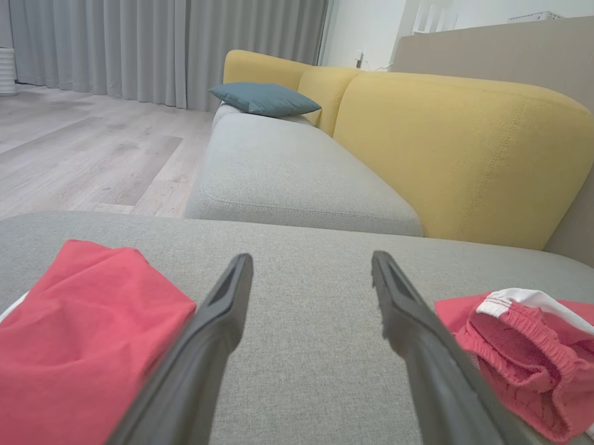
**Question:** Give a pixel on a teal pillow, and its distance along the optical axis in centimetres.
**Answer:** (263, 99), 163.2cm

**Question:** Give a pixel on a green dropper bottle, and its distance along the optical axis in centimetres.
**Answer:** not in the image

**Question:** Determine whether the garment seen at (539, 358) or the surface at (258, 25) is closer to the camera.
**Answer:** the garment seen at (539, 358)

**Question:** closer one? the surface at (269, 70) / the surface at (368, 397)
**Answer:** the surface at (368, 397)

